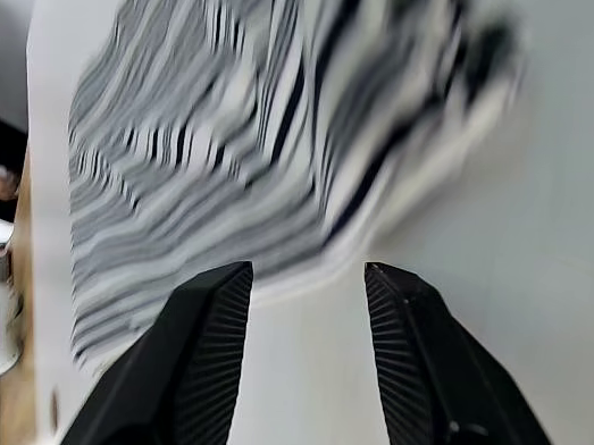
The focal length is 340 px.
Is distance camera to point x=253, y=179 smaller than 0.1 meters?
No.

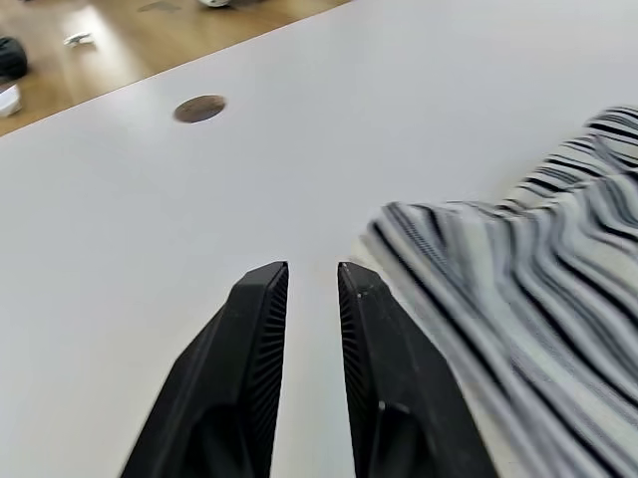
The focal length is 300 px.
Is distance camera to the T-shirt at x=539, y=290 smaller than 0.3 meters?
Yes.

